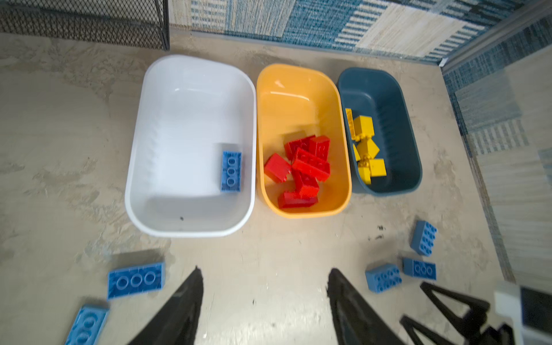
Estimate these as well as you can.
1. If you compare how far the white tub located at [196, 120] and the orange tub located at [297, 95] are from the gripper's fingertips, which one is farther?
the orange tub
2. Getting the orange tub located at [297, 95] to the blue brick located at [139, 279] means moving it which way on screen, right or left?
left
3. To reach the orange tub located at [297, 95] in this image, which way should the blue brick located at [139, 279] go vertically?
up
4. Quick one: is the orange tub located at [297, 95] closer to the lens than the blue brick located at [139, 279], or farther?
farther
